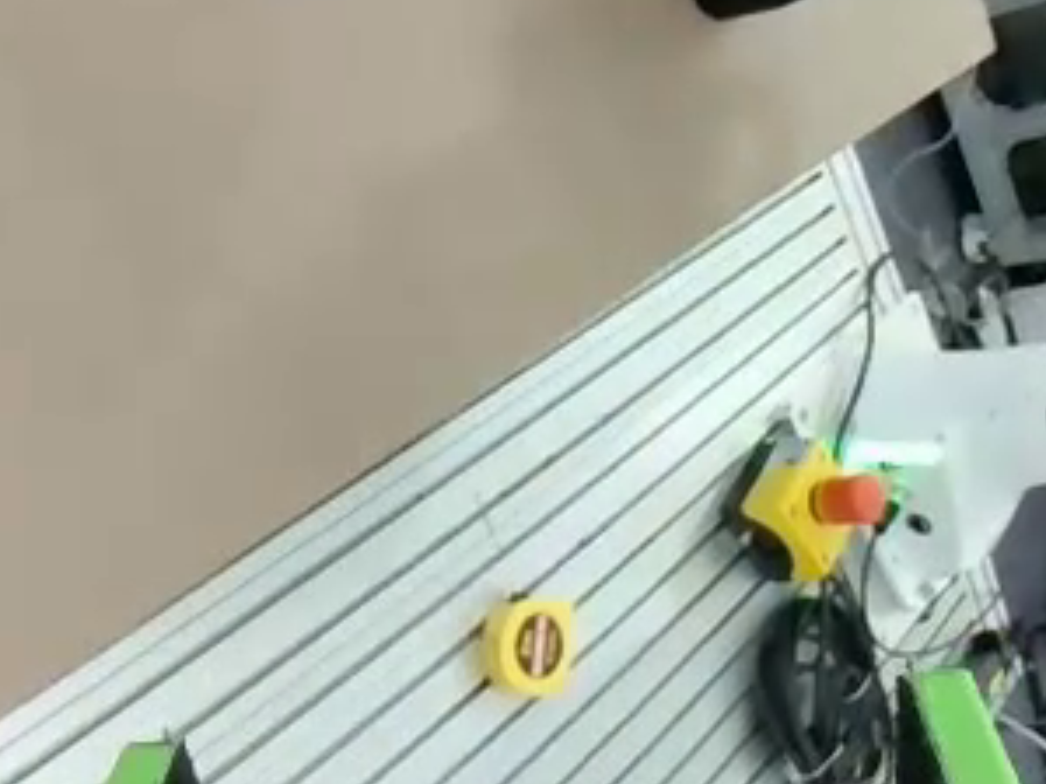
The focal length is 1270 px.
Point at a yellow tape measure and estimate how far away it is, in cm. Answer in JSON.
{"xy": [529, 645], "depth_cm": 75.6}
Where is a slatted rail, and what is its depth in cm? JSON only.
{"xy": [456, 708], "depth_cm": 73.3}
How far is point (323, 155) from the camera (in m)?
0.538
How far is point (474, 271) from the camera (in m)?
0.592
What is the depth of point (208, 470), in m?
0.486
